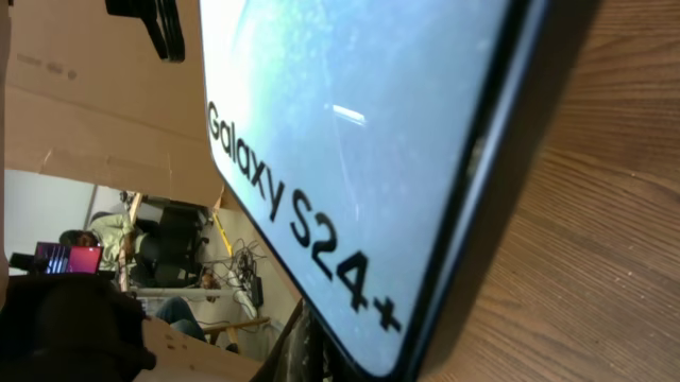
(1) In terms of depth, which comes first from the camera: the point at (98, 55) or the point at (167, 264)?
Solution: The point at (98, 55).
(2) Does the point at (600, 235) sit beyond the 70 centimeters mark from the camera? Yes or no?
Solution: No.
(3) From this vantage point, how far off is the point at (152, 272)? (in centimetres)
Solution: Approximately 296.2 centimeters.
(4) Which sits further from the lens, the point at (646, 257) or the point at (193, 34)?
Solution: The point at (193, 34).
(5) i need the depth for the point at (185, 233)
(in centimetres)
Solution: Approximately 341.7 centimeters.
